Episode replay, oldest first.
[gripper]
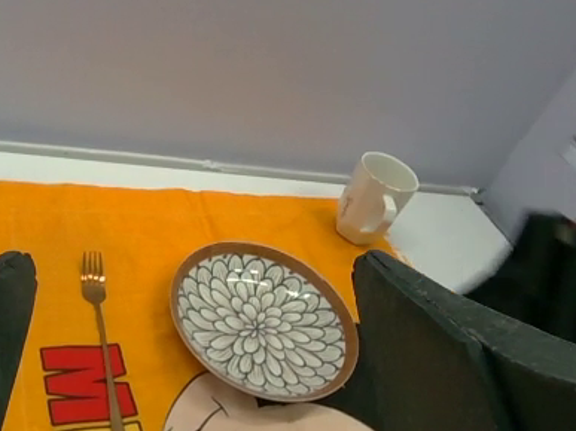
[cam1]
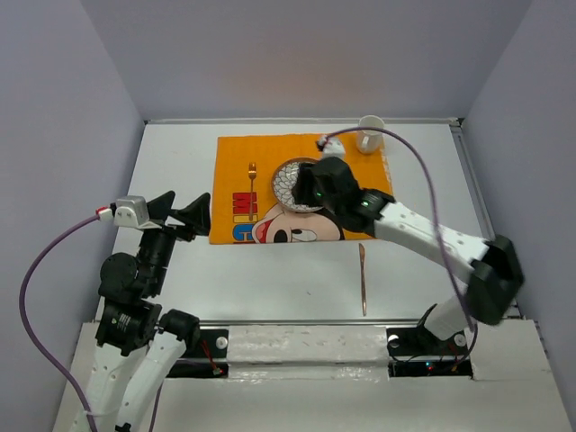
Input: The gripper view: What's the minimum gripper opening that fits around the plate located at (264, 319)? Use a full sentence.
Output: Side to side, the width of the plate located at (264, 319) is about 20.4 cm.
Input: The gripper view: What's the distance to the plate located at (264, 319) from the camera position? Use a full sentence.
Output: The plate located at (264, 319) sits 62.6 cm from the camera.
